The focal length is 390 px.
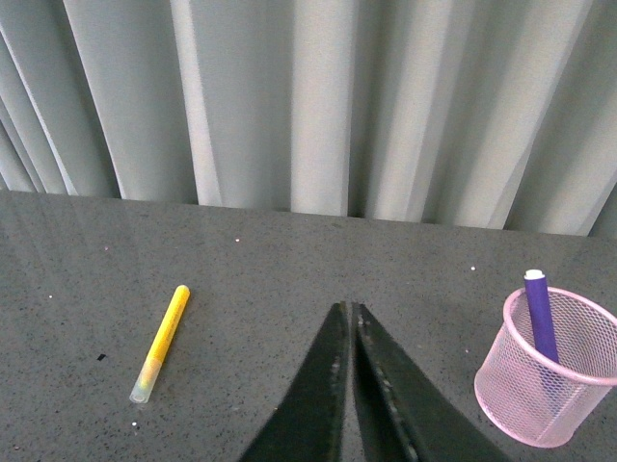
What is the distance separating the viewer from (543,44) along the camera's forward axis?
0.42 m

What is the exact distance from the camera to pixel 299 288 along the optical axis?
1.468 ft

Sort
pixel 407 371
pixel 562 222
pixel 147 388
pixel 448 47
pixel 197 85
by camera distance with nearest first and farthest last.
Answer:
pixel 407 371 < pixel 147 388 < pixel 448 47 < pixel 197 85 < pixel 562 222

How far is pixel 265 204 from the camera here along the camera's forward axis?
0.61 metres

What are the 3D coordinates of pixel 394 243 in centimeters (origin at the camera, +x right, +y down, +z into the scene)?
(12.0, 0.9, 53.7)

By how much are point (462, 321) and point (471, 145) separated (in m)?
0.26

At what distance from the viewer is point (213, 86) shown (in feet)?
1.54

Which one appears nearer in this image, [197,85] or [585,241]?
[197,85]

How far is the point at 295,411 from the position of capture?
63 mm

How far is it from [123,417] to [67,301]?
171 millimetres

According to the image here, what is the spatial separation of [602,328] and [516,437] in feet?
0.36

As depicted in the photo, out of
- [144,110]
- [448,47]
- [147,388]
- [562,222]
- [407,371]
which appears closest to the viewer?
[407,371]

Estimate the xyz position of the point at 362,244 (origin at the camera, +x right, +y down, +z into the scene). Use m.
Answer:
(0.073, 0.012, 0.528)

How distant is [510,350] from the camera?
0.28 metres

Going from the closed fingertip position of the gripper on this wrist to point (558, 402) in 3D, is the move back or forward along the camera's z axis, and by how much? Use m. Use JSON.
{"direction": "forward", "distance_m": 0.168}

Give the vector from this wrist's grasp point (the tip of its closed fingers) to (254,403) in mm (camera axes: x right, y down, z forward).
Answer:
(-54, 120, 222)

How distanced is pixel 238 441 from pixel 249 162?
36.9cm

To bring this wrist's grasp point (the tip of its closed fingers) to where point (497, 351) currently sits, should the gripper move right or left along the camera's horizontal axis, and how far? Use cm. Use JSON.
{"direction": "right", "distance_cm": 14.3}

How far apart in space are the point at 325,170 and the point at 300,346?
254mm

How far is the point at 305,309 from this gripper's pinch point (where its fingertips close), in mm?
323

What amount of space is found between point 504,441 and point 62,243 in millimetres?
544

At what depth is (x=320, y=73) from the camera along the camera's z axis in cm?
45.8

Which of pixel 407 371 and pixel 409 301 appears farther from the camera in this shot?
pixel 409 301

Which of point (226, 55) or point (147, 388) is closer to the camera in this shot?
point (147, 388)

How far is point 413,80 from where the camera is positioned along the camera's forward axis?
456 millimetres

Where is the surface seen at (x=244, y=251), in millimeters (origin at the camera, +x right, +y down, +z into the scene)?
(-83, 20, 502)

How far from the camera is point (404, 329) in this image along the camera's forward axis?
15.87 inches
